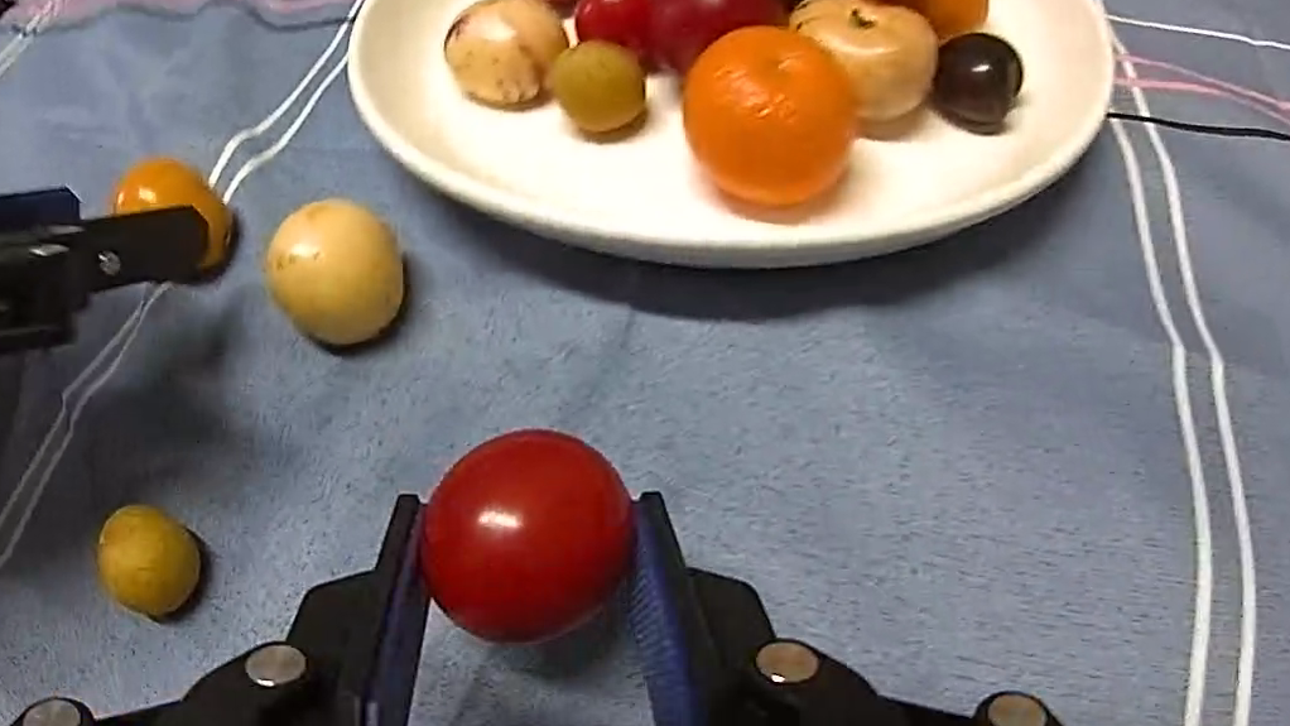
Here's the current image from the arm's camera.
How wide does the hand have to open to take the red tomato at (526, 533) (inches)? It measures about 1.2 in.
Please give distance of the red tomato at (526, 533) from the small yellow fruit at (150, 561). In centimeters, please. I'd say 10.5 cm.
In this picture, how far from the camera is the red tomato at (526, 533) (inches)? Roughly 4.1 in.
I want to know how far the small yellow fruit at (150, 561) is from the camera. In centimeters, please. About 15.7 cm from the camera.
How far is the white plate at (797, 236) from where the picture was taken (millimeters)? Its depth is about 156 mm.
